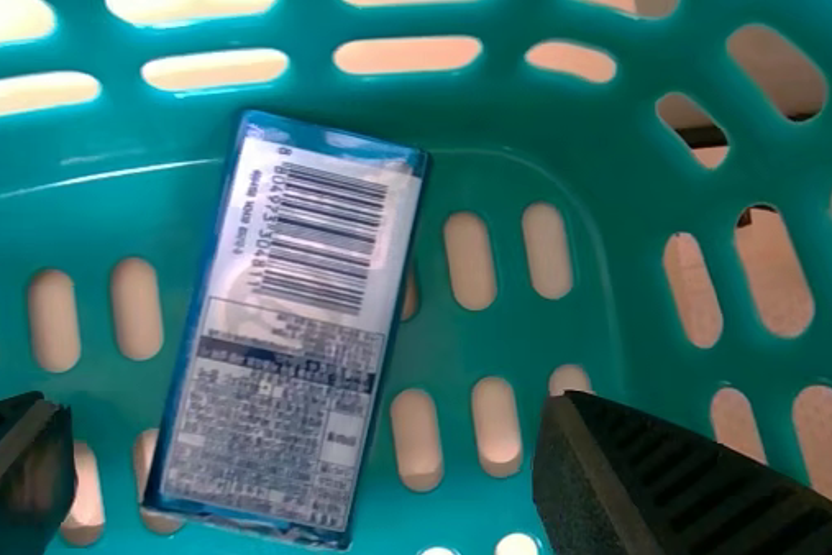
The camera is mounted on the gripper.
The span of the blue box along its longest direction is 0.076 m.
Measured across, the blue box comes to 0.037 m.
